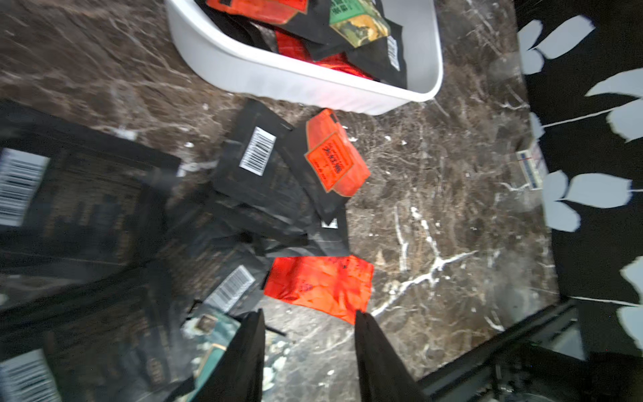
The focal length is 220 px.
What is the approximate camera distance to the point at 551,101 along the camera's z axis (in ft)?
1.848

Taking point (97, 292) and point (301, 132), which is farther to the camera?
point (301, 132)

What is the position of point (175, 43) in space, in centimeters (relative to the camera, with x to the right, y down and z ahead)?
(-9.4, -9.6, 15.2)

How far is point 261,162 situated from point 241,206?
0.034 m

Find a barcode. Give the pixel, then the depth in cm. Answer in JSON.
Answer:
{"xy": [257, 152], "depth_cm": 16.9}

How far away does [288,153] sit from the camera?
0.595 ft

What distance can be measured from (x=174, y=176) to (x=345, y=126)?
163mm

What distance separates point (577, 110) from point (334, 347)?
748 mm

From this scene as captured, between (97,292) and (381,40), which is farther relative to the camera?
(381,40)

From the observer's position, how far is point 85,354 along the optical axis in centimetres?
11.9

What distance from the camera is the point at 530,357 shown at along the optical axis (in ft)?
1.103

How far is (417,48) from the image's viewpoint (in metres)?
0.237

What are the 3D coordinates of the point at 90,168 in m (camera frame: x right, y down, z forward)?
(-0.129, -0.014, 0.129)

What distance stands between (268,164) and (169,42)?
0.108 meters

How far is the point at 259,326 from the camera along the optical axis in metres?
0.079

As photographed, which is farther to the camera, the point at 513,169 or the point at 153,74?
the point at 513,169

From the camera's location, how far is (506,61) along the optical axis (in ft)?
1.641

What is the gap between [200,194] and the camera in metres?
0.160
